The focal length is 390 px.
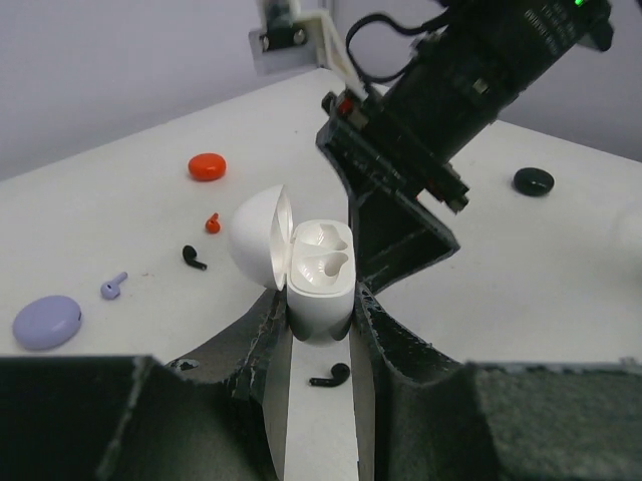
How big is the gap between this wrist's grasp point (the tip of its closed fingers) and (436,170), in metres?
0.114

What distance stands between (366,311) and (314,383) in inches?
8.26

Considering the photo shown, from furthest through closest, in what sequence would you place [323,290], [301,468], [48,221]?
[48,221]
[301,468]
[323,290]

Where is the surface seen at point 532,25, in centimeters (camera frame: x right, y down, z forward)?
(10.3, -10.7, 19.1)

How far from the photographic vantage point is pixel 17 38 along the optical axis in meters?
0.468

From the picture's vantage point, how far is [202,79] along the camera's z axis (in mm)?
683

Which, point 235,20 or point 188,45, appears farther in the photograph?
point 235,20

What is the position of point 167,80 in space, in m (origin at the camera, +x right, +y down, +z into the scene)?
(-0.251, -0.266, 0.634)

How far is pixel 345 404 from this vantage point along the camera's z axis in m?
0.292

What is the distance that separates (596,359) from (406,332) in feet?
1.051

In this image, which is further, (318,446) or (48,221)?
(48,221)

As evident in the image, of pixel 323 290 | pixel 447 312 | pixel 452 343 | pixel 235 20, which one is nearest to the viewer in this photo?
pixel 323 290

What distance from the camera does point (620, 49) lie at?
1.876ft

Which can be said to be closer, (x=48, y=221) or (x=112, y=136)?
(x=48, y=221)

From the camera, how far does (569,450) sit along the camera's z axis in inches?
1.16

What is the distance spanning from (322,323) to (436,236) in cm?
13.3

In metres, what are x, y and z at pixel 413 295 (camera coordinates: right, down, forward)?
(0.088, 0.048, 0.376)

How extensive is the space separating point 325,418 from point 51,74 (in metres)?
0.548

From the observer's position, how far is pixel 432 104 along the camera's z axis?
214mm

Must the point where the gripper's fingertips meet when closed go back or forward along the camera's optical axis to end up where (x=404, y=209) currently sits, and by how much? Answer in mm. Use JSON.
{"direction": "forward", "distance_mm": 74}

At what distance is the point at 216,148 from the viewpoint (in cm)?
58.0

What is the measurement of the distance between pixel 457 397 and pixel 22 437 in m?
0.036

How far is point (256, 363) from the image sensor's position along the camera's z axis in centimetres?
7.6

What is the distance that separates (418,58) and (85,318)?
0.337 m

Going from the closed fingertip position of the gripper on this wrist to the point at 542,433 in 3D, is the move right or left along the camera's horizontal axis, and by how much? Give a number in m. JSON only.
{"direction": "right", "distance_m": 0.017}

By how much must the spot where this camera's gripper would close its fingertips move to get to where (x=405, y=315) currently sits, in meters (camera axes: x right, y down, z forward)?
(0.076, 0.046, 0.207)

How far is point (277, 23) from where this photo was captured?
0.199 metres
